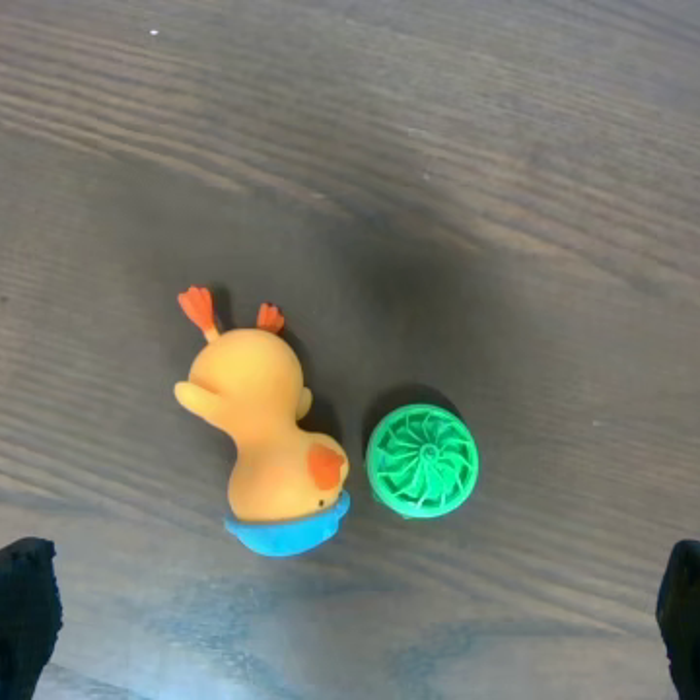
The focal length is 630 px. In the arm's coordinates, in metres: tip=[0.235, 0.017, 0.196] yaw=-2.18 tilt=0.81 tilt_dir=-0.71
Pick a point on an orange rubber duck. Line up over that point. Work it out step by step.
Orange rubber duck: at (244, 391)
Spot straight below the gripper: (298, 576)
Gap right in the picture ≈ -0.028 m
Gap up in the picture ≈ 0.075 m
Picture right, in the arm's axes = (cos(yaw), sin(yaw)) = (cos(-2.18), sin(-2.18)) = (-0.572, -0.820)
Picture up, in the arm's axes = (-sin(yaw), cos(yaw)) = (0.820, -0.572)
Move = gap right × picture right + gap up × picture up = -0.028 × (-0.572, -0.820) + 0.075 × (0.820, -0.572) = (0.078, -0.020) m
Target = tip + move = (0.235, 0.017) + (0.078, -0.020) = (0.313, -0.003) m
Length of the move = √(0.078² + (-0.020)²) = 0.081 m
Lined up already (within 0.02 m)? 0.081 ≥ 0.02, so no
